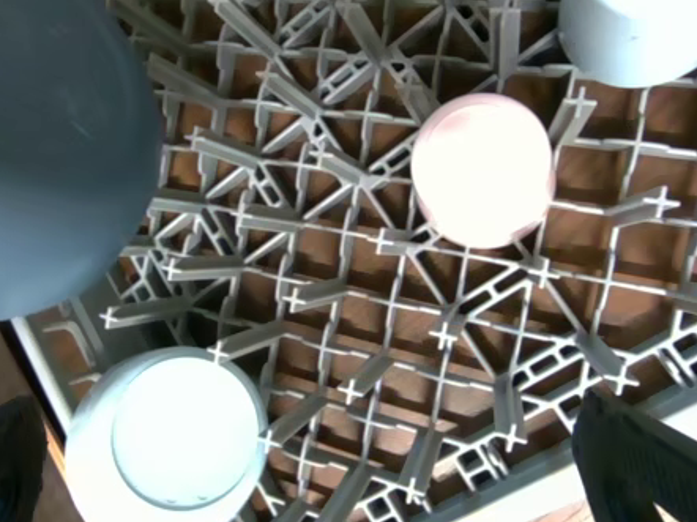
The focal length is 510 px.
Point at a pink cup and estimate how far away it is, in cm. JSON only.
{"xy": [481, 164], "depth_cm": 21.7}
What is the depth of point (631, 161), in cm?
26.9
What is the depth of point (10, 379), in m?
0.445
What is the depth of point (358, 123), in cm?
33.7
